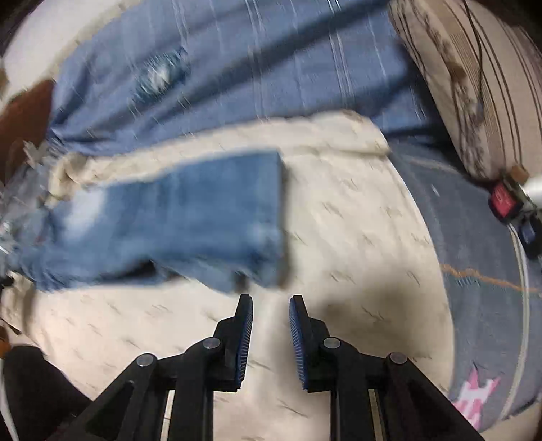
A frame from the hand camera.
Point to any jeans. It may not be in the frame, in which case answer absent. x=193, y=211
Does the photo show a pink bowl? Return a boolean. false
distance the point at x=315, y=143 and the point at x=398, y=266 approx. 19.2 centimetres
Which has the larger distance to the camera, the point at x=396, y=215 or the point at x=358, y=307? the point at x=396, y=215
